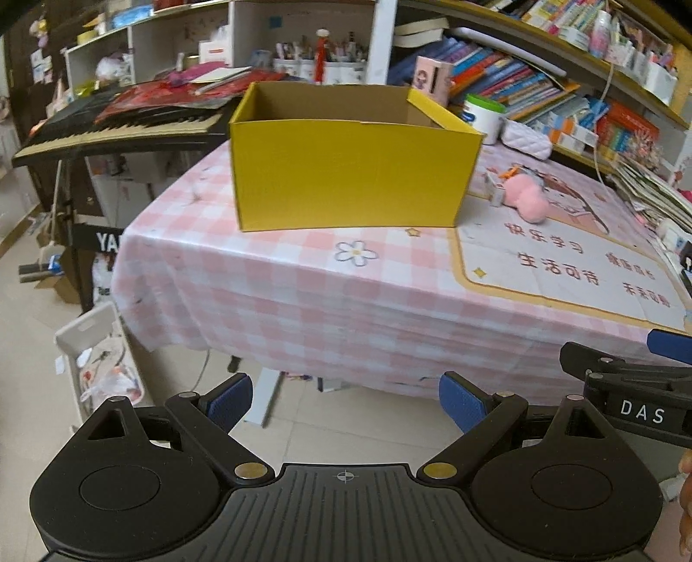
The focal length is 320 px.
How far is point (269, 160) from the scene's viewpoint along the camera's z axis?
26.1 centimetres

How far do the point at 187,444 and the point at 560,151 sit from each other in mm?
945

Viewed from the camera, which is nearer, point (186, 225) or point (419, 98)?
point (186, 225)

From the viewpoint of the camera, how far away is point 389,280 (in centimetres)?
28.9

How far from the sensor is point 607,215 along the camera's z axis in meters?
0.50

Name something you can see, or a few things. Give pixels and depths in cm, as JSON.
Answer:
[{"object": "keyboard", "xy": [116, 126], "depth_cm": 54.0}, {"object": "table", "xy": [302, 298], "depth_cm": 32.0}]

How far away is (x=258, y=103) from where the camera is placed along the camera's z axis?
0.39 metres

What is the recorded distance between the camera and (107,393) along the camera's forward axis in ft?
2.63

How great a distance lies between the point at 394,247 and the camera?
0.32 meters

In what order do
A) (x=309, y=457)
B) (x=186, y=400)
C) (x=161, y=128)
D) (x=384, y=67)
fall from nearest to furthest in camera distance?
(x=186, y=400) < (x=161, y=128) < (x=384, y=67) < (x=309, y=457)

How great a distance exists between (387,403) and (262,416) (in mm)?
395

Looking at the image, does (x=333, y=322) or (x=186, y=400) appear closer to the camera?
(x=186, y=400)

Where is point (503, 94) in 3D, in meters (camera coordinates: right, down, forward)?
(0.411, -0.536, 0.648)

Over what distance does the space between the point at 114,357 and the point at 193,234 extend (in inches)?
37.00

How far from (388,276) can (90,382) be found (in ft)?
3.65

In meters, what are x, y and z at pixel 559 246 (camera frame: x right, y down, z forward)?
(0.292, -0.072, 0.372)

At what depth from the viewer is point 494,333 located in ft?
0.99

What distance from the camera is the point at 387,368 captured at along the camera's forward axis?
1.240 ft
